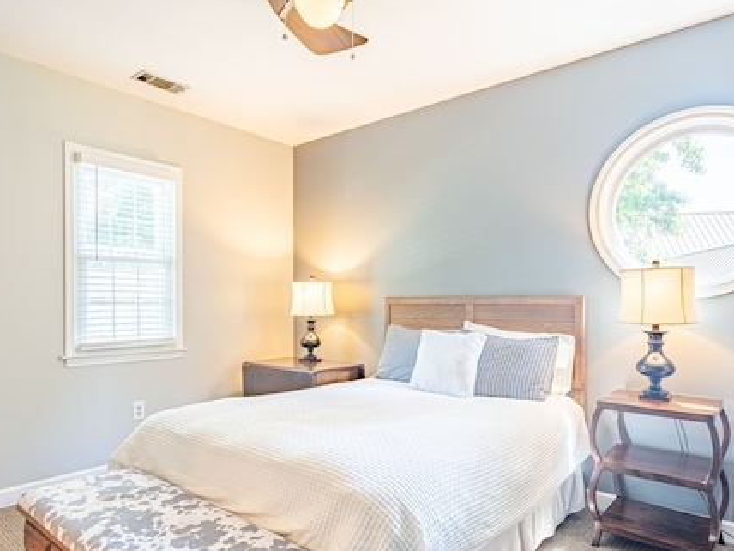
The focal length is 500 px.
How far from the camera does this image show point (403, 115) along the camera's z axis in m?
3.90

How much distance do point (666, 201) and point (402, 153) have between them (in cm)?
185

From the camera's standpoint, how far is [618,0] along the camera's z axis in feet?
8.14

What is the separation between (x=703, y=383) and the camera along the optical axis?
8.29 feet

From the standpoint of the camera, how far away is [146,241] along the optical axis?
3587mm

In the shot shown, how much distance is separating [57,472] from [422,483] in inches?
105

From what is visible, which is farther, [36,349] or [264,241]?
[264,241]

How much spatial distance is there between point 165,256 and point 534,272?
8.58 feet

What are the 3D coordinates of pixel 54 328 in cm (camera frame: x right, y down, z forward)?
(-197, 34, 310)

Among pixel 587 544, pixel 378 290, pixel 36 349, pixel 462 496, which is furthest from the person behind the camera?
pixel 378 290

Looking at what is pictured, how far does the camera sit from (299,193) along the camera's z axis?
15.2 ft

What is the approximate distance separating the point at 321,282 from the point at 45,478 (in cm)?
232

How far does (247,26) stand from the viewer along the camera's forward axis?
2.70 m

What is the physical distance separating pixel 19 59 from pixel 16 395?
201 cm

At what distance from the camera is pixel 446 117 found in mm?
3636

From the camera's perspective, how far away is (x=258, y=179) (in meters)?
4.38

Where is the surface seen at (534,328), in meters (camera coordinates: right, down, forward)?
(1.04, 0.34, 3.09)

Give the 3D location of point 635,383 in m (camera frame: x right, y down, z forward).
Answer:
(1.49, 0.61, 2.73)

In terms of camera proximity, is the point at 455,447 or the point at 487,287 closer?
the point at 455,447

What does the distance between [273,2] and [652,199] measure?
2247 mm

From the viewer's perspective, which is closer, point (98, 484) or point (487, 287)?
point (98, 484)

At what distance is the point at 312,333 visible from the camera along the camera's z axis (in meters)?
4.17

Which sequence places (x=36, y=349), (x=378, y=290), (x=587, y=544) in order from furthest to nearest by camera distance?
(x=378, y=290)
(x=36, y=349)
(x=587, y=544)
